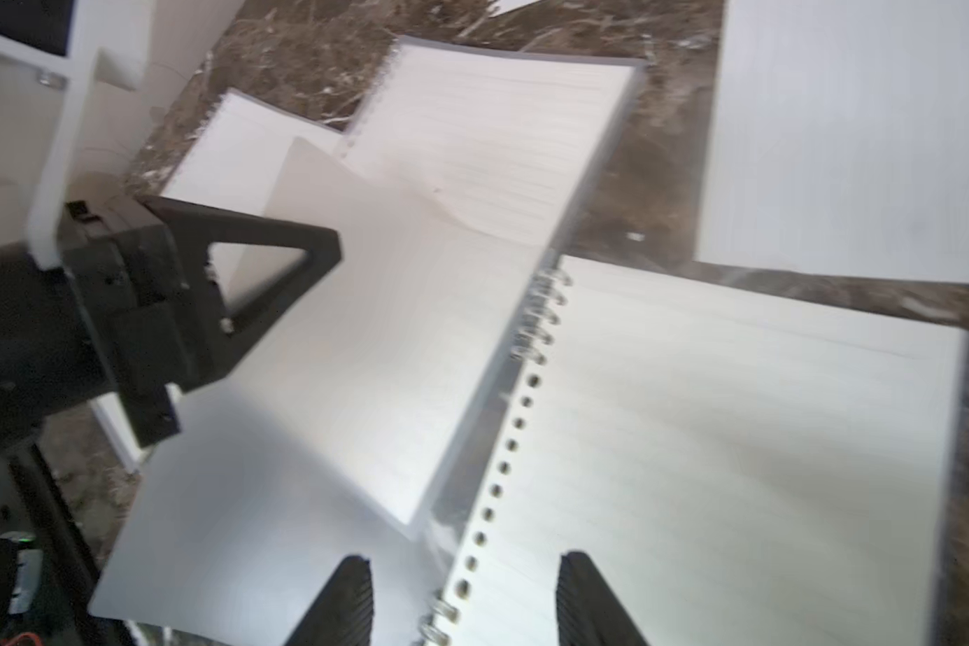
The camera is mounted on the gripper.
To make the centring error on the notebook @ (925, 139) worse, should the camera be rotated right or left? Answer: left
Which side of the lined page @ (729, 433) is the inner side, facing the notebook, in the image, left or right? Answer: right
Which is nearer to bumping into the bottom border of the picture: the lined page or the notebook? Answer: the lined page
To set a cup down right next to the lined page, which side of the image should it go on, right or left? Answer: right
